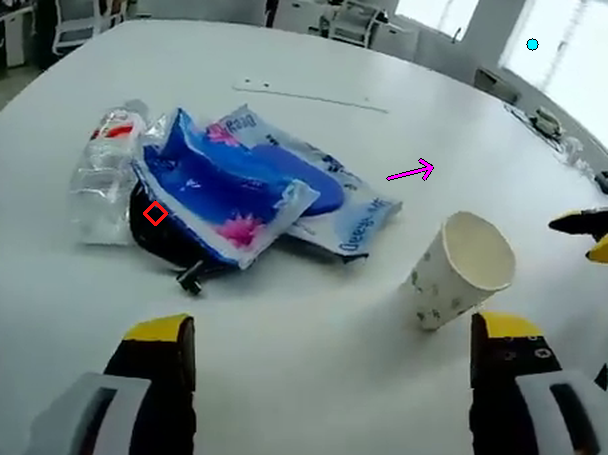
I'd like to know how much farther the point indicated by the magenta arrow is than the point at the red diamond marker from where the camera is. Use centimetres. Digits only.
19.1
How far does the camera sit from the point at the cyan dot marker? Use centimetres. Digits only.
151.5
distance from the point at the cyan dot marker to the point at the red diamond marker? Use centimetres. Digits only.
301.3
